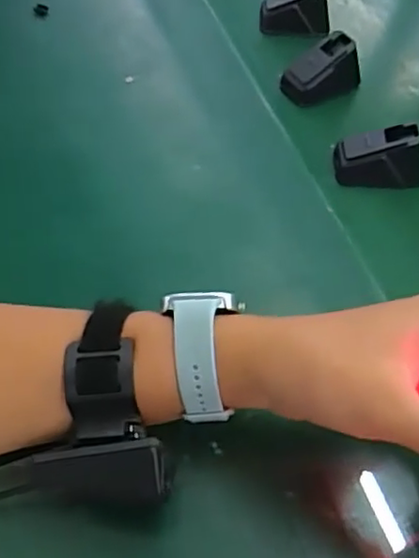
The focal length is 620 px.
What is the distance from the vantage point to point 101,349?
318mm

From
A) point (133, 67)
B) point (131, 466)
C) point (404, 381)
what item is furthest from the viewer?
point (133, 67)

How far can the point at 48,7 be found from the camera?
625 millimetres

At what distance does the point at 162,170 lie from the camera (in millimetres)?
506

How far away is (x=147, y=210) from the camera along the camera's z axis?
0.504 m

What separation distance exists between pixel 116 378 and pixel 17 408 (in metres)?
0.064

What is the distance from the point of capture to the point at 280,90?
57.0cm

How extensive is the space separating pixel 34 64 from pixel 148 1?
13.8 centimetres

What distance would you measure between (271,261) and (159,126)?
6.12 inches

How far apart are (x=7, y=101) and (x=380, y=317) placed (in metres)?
0.402

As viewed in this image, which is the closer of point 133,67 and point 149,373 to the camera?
point 149,373

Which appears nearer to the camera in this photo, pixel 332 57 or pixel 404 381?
pixel 404 381

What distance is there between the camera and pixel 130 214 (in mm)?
505

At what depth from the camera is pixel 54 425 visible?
33.4 centimetres

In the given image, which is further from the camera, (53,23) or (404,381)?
(53,23)

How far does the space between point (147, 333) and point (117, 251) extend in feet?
0.623

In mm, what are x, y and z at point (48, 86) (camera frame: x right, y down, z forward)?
(-144, -172, 561)

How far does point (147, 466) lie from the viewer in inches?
12.16

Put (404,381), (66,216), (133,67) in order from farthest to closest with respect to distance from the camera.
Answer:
1. (133,67)
2. (66,216)
3. (404,381)

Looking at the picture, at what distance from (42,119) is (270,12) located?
0.245 metres

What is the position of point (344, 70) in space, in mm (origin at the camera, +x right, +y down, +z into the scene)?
(118, -182, 547)

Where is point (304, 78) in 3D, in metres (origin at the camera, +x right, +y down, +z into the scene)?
(0.082, -0.172, 0.537)

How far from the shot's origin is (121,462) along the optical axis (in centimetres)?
31.2
